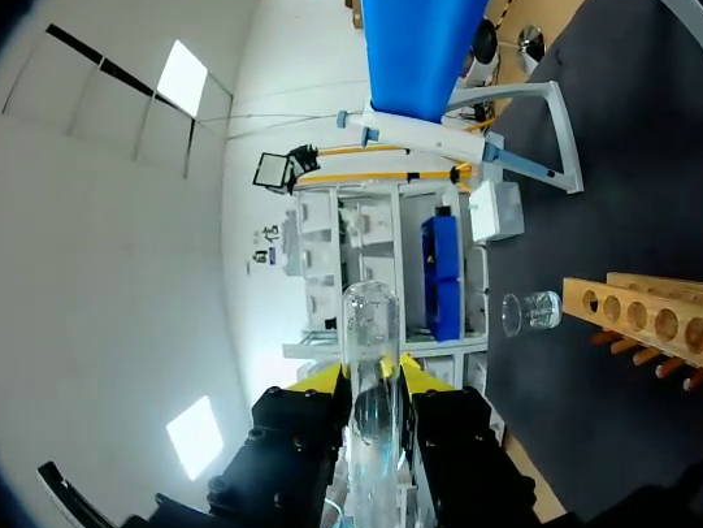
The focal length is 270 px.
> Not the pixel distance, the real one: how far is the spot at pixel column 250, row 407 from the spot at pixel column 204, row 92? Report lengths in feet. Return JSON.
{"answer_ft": 10.9}
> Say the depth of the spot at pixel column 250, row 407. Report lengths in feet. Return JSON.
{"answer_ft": 8.5}
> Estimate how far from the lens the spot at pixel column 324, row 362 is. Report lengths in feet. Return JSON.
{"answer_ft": 7.2}
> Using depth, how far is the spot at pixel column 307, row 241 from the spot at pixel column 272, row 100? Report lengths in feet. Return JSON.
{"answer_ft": 5.7}
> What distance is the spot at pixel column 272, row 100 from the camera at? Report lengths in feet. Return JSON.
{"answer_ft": 8.1}
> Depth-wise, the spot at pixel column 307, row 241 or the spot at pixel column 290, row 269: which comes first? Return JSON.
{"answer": "spot at pixel column 307, row 241"}
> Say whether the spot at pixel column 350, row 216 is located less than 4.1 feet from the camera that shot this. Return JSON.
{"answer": false}
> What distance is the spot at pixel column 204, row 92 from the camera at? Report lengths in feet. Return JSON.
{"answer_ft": 6.6}
